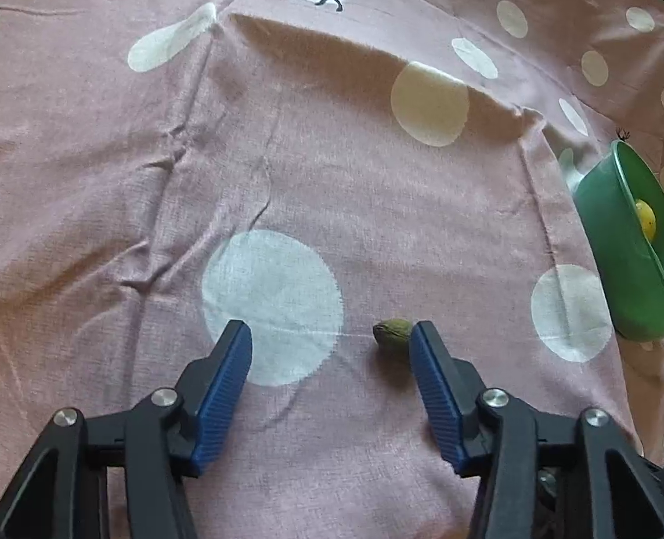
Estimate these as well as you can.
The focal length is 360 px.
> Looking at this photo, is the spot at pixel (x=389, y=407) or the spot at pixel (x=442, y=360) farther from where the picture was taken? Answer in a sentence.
That would be the spot at pixel (x=389, y=407).
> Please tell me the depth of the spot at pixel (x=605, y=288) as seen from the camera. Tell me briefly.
Depth: 21.9 centimeters.
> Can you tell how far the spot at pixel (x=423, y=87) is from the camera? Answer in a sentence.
The depth is 21.9 centimeters.
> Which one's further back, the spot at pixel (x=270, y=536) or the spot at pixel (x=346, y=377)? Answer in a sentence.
The spot at pixel (x=346, y=377) is deeper.
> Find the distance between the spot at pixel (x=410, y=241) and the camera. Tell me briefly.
Close to 18.8 centimeters.
